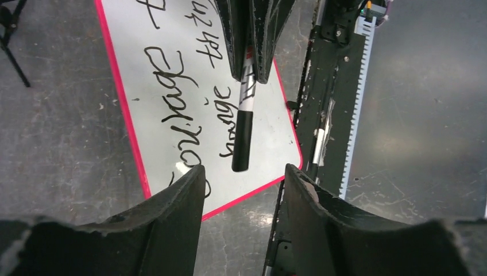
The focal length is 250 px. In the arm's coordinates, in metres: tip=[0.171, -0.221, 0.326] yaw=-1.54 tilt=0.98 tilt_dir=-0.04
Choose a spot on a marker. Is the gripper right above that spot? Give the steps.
Marker: pixel (240, 157)
Going straight down, the gripper lands at: (241, 169)
Gap right in the picture ≈ -0.001 m
Gap up in the picture ≈ 0.008 m
Picture right, in the arm's axes = (cos(yaw), sin(yaw)) = (cos(-1.54), sin(-1.54)) = (0.031, -1.000)
Picture up, in the arm's axes = (-sin(yaw), cos(yaw)) = (1.000, 0.031)
Move = gap right × picture right + gap up × picture up = -0.001 × (0.031, -1.000) + 0.008 × (1.000, 0.031) = (0.008, 0.001) m
Goal = tip + move = (0.171, -0.221) + (0.008, 0.001) = (0.179, -0.220) m
Distance to move = √(0.008² + 0.001²) = 0.008 m
Lined up (within 0.02 m)? 0.008 < 0.02, so yes
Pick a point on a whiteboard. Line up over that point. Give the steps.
Whiteboard: pixel (178, 87)
Going straight down, the gripper lands at: (241, 169)
Gap right in the picture ≈ -0.063 m
Gap up in the picture ≈ 0.093 m
Picture right, in the arm's axes = (cos(yaw), sin(yaw)) = (cos(-1.54), sin(-1.54)) = (0.031, -1.000)
Picture up, in the arm's axes = (-sin(yaw), cos(yaw)) = (1.000, 0.031)
Move = gap right × picture right + gap up × picture up = -0.063 × (0.031, -1.000) + 0.093 × (1.000, 0.031) = (0.091, 0.066) m
Goal = tip + move = (0.171, -0.221) + (0.091, 0.066) = (0.262, -0.155) m
Distance to move = √(0.091² + 0.066²) = 0.112 m
Lined up before moving (within 0.02 m)? 0.112 ≥ 0.02, so no
